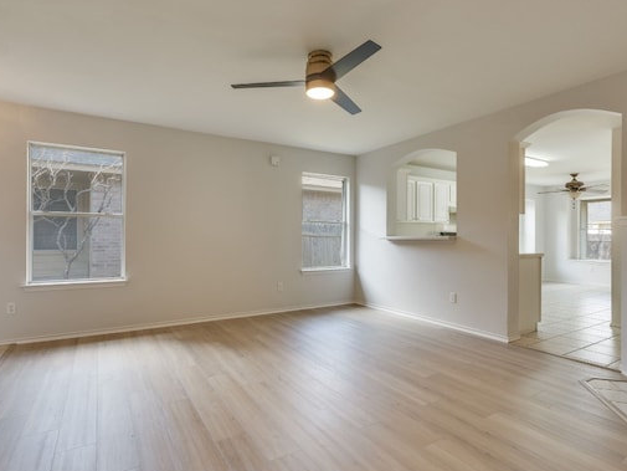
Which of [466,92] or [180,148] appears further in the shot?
[180,148]

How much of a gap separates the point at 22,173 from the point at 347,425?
421 centimetres

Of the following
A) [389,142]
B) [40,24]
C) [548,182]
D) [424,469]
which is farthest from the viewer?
[548,182]

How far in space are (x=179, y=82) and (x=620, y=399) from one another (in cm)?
432

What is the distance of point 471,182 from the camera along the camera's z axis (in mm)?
4143

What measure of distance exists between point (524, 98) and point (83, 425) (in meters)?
4.54

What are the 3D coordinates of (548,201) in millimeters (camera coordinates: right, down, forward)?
(6244, -887, 9138)

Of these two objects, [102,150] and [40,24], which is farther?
[102,150]

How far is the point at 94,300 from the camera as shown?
13.7 feet

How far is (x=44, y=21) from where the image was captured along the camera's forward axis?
2365 mm

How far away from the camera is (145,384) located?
109 inches

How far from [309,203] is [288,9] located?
3634 millimetres

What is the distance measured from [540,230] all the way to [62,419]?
1045cm

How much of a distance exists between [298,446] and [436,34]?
9.08ft

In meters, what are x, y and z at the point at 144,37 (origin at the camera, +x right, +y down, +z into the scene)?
(-1.20, -1.41, 2.53)

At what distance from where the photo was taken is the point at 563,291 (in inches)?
290

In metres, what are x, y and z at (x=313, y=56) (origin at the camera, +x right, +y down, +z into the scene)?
(0.00, -1.32, 2.60)

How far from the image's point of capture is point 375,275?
18.6 feet

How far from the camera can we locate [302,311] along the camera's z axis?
5392 mm

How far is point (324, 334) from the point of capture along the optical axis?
13.5 ft

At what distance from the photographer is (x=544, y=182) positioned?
28.1ft

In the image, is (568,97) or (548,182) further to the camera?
(548,182)

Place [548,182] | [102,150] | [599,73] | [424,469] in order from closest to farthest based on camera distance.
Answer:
[424,469] < [599,73] < [102,150] < [548,182]
